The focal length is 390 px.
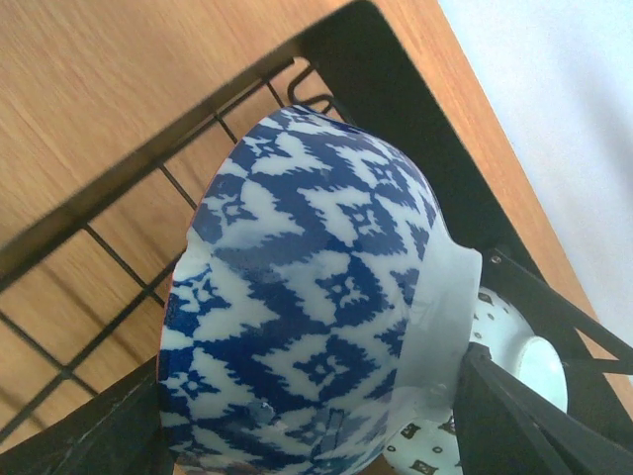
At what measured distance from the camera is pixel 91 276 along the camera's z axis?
6.05 inches

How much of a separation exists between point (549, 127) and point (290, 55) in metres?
0.288

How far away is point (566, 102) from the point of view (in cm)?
33.4

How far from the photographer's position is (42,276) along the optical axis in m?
0.145

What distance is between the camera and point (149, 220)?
17.0 centimetres

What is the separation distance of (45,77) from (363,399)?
172mm

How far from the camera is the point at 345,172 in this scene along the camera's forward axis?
86mm

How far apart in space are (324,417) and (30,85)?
0.167 m

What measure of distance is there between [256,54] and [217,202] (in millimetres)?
170

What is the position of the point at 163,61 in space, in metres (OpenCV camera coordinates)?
(-0.073, -0.084, 0.187)

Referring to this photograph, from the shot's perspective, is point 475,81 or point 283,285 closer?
point 283,285

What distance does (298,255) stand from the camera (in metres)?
0.076

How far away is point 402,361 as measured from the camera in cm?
8.3

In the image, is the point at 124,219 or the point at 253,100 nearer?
the point at 124,219

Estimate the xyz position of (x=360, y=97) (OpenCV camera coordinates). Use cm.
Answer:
(2.5, -7.3, 20.7)

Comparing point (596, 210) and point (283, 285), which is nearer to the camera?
point (283, 285)

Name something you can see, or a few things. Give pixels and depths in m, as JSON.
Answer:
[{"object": "blue-and-white patterned bowl", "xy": [316, 298], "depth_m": 0.076}]

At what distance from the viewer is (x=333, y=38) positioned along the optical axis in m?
0.186
